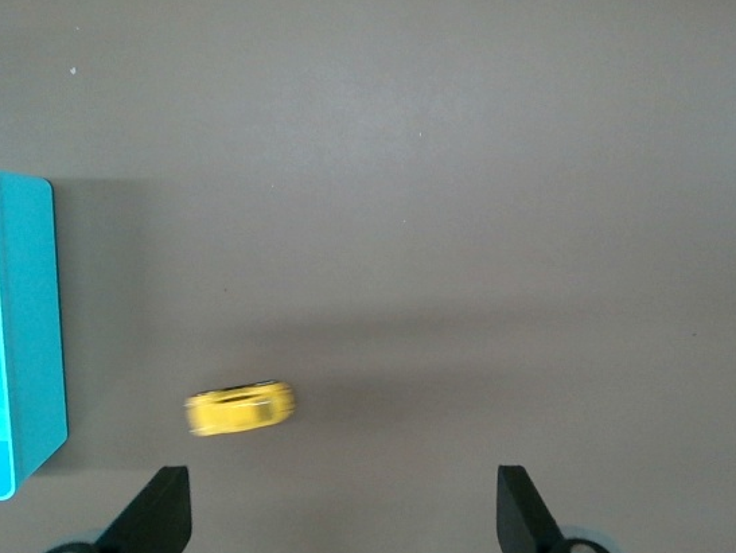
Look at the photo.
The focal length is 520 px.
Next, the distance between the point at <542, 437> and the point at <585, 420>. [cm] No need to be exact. 5 centimeters.
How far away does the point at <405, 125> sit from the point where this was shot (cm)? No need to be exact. 55 centimeters.
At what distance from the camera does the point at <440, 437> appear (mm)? 597 millimeters.
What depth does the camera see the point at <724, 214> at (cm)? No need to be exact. 55 centimeters.
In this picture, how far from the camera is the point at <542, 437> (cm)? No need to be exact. 59 centimeters.
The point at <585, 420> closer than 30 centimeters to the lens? No.
